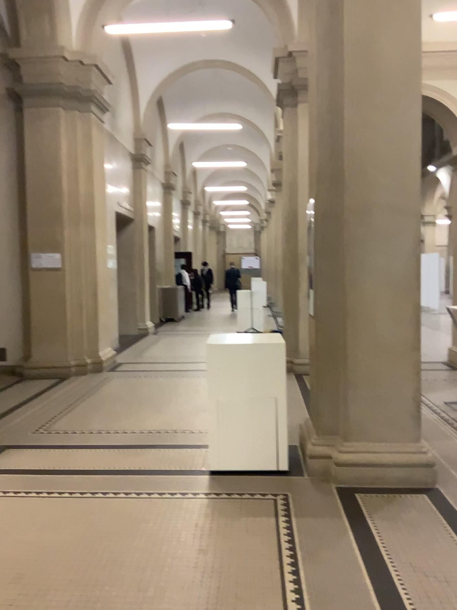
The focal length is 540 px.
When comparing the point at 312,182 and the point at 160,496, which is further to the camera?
the point at 312,182

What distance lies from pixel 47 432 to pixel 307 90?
3.66m

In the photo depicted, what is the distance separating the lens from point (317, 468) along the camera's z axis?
4.06 metres

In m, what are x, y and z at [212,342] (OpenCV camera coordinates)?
(-0.12, 0.29, 4.22)

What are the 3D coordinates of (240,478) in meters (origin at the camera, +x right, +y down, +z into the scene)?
(0.09, 1.26, 3.99)

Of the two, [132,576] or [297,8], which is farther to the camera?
[297,8]

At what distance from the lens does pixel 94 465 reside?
4.21 meters

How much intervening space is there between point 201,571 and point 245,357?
5.32 ft

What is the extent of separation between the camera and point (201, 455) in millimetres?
4411

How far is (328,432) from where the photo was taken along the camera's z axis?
162 inches

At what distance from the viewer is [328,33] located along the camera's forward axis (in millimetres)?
3914

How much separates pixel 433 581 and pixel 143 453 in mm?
2464

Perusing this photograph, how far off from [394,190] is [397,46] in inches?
39.7

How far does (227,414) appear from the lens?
4.14 m

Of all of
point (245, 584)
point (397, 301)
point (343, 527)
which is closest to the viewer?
point (245, 584)

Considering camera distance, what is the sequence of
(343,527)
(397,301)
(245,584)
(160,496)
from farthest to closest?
(397,301), (160,496), (343,527), (245,584)

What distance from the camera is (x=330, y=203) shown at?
3.95 metres

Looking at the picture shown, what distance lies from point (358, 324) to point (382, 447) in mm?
909

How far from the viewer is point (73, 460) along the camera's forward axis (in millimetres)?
4314

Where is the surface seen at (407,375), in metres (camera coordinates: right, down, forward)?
(1.31, 0.52, 4.01)

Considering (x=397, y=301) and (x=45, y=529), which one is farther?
(x=397, y=301)

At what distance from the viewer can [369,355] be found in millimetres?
3978

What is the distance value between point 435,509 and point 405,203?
6.77 feet
